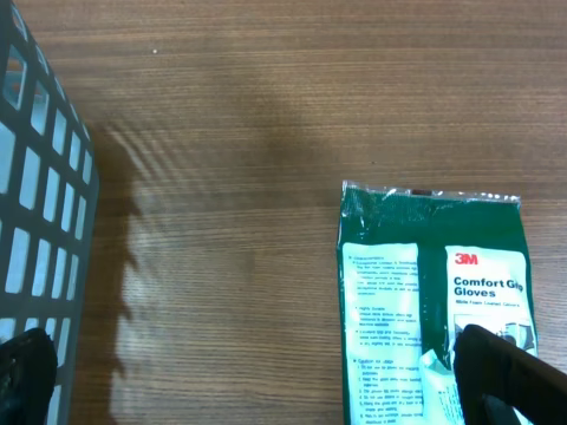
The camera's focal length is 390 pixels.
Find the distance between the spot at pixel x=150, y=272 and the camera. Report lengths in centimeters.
27.1 centimeters, roughly.
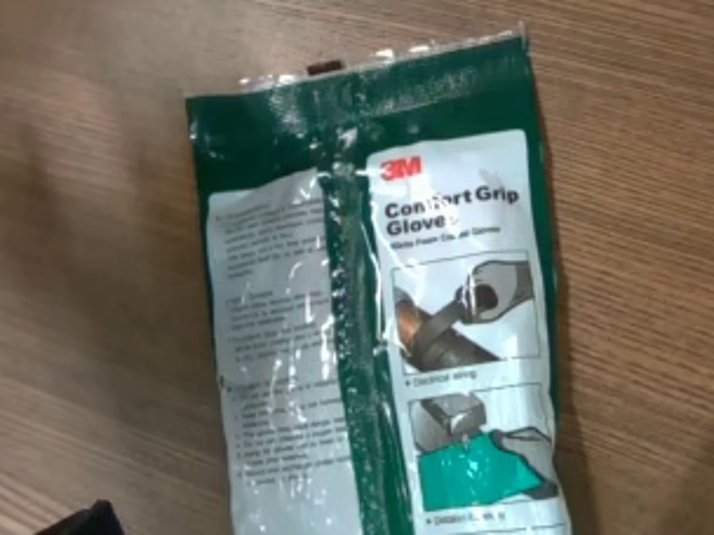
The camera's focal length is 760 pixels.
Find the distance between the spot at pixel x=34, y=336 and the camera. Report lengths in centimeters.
34.9 centimeters, roughly.
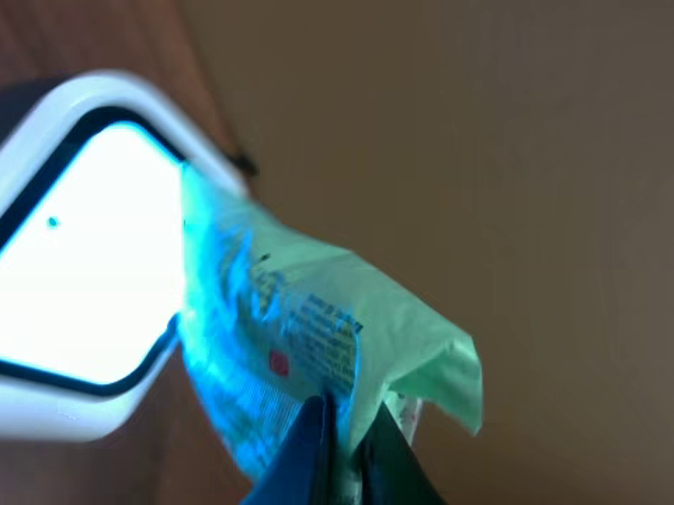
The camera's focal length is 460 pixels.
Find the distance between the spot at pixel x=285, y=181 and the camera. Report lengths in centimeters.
31.8 centimeters, roughly.
